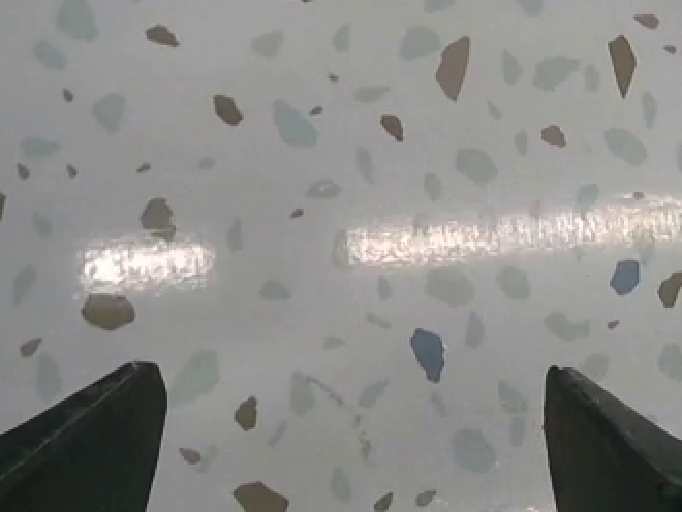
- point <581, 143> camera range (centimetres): 33
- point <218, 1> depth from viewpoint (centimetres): 32
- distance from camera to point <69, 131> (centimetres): 31
